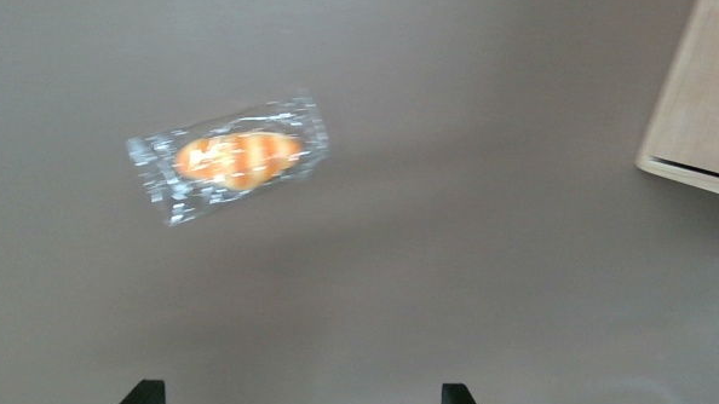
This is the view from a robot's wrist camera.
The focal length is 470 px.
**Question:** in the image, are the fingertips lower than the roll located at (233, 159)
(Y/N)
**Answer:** Y

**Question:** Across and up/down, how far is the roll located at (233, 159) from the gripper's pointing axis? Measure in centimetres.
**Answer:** 9 left; 6 up

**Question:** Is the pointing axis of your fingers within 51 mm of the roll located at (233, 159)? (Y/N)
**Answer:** N

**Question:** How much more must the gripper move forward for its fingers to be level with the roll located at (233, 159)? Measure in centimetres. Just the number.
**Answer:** 33

